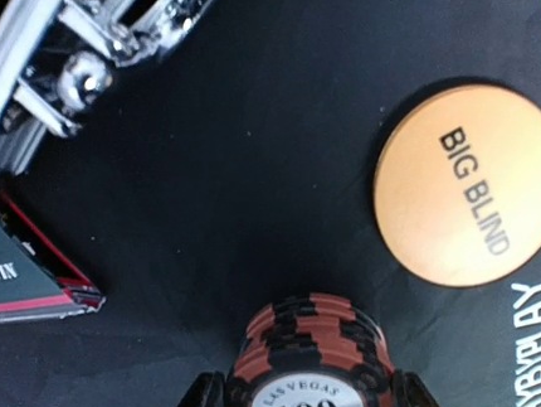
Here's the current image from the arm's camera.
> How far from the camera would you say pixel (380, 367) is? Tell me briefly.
About 8.7 centimetres.
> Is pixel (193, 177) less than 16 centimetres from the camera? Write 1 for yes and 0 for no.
1
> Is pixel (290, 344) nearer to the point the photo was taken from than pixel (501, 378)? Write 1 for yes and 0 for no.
1
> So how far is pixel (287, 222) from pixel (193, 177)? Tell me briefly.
Estimated: 2.4 centimetres.
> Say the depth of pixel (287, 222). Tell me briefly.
Around 10.0 centimetres.
